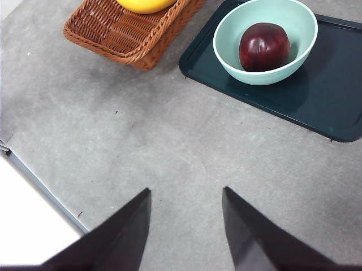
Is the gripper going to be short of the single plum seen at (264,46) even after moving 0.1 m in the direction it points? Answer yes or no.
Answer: yes
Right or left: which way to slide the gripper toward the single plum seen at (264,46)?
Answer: right
